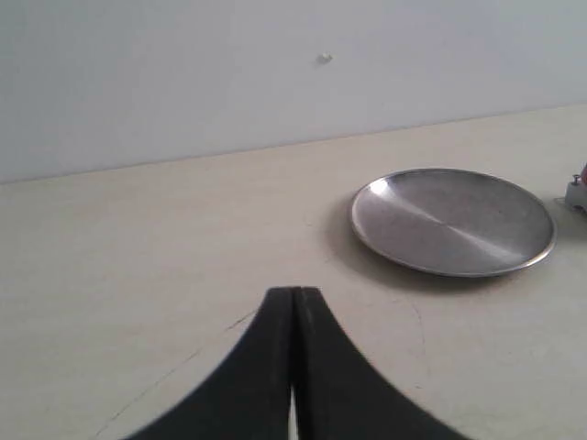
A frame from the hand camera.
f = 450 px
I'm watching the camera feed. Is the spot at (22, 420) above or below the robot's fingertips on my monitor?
Below.

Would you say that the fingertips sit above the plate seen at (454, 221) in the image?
No.

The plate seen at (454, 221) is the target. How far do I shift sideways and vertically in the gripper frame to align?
Right 6.7 inches and down 4.6 inches.

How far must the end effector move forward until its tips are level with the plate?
13.3 inches.

